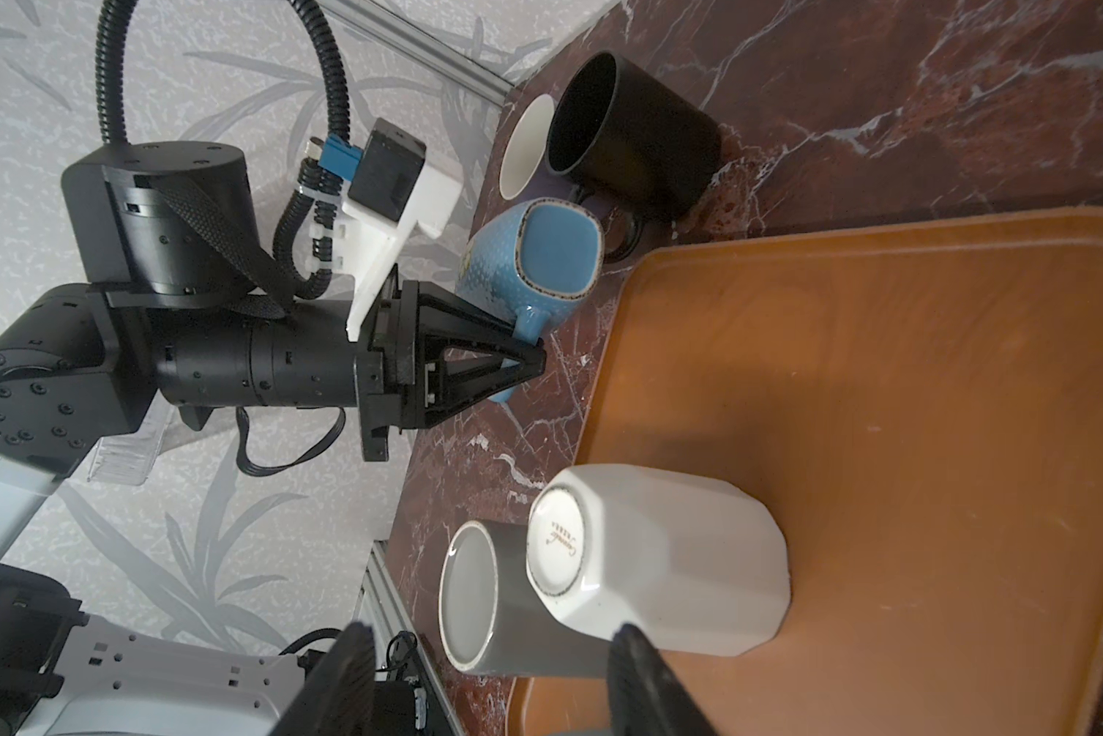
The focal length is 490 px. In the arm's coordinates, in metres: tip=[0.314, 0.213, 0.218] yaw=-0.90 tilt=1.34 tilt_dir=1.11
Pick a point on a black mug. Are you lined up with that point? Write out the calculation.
Black mug: pixel (635, 132)
Where the gripper would land if lowered vertically: (975, 678)
Error right in the image ≈ -0.018 m
Error up in the image ≈ 0.285 m
Image right, in the arm's axes = (cos(yaw), sin(yaw)) = (cos(-0.90), sin(-0.90)) = (0.622, -0.783)
Image up, in the arm's axes = (-sin(yaw), cos(yaw)) = (0.783, 0.622)
Move = error right × image right + error up × image up = -0.018 × (0.622, -0.783) + 0.285 × (0.783, 0.622) = (0.212, 0.191) m
Goal = tip + move = (0.314, 0.213) + (0.212, 0.191) = (0.526, 0.404) m
Length of the move = √(0.212² + 0.191²) = 0.285 m
Lined up (within 0.02 m)? 0.285 ≥ 0.02, so no
